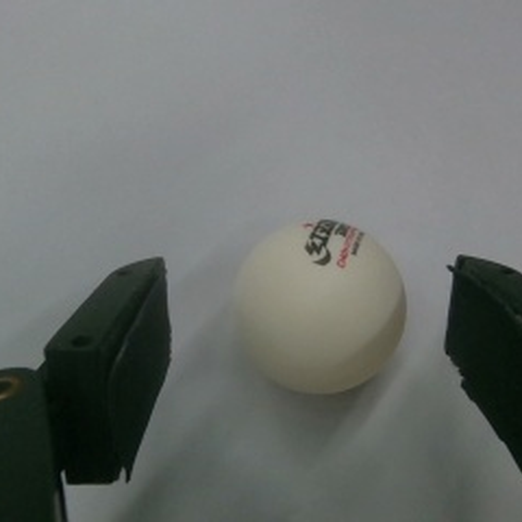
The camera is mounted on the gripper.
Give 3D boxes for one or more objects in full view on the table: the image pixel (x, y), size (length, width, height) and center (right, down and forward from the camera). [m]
- white ping pong ball: [320, 307], [0.035, 0.030, 0.039], [0.012, 0.015, 0.107] m

